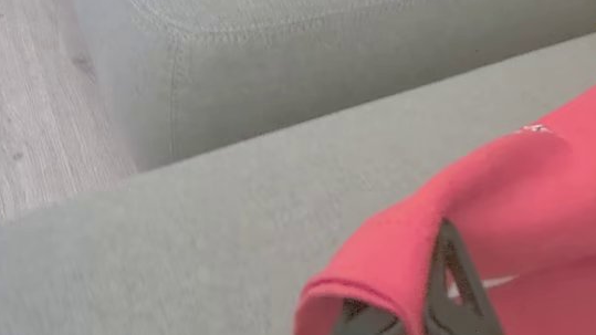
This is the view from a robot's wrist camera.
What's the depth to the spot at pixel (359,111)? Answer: 37.8 cm
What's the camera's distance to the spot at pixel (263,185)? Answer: 32.6 cm
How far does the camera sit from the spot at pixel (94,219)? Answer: 31.6 cm
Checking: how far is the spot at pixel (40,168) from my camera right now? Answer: 81.7 cm
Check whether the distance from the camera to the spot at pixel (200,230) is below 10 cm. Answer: No
